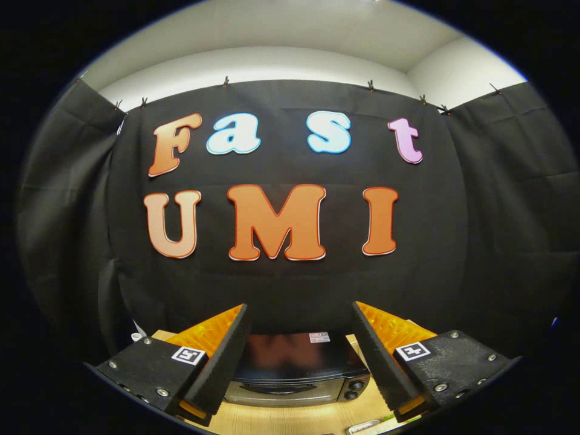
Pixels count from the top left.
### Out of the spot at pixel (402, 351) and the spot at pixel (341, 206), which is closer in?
The spot at pixel (402, 351).

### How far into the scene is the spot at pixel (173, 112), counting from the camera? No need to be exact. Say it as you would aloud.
Twenty-nine inches.

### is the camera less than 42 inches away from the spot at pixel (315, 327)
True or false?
True.

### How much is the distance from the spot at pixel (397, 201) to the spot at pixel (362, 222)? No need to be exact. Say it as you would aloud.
Eight inches.

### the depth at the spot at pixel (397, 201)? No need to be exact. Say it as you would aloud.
Twenty-eight inches.

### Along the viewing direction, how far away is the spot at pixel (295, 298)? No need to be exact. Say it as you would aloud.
Twenty-six inches.

